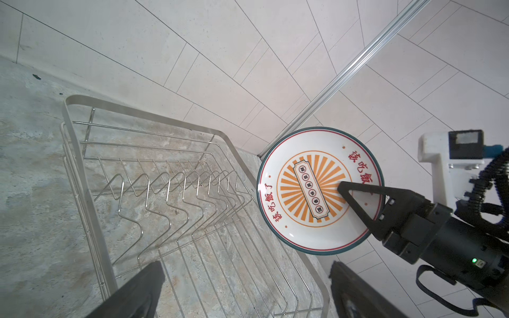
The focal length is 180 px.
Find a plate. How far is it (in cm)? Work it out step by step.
Pixel: (319, 157)
Edges: (300, 250), (335, 129)
Apparent size = sqrt((335 - 300)**2 + (250 - 129)**2) = 126 px
Actual size ~ 18.0 cm
Depth = focal length * actual size / apparent size = 180 * 18.0 / 126 = 25.7 cm
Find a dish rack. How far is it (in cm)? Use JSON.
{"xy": [161, 179], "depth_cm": 37.2}
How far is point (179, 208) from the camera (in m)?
0.350
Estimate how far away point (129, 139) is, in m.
0.378
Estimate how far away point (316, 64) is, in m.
0.642
